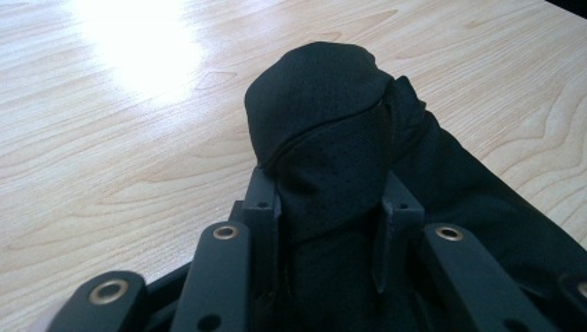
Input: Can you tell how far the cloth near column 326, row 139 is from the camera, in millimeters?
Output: about 83 mm
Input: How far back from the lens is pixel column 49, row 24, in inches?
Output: about 9.3 in
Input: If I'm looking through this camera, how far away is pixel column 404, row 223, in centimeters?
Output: about 7.8 cm
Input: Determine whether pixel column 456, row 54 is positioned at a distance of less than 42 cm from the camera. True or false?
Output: true
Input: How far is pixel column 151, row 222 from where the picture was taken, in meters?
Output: about 0.148 m
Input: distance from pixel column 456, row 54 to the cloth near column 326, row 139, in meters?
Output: about 0.220 m
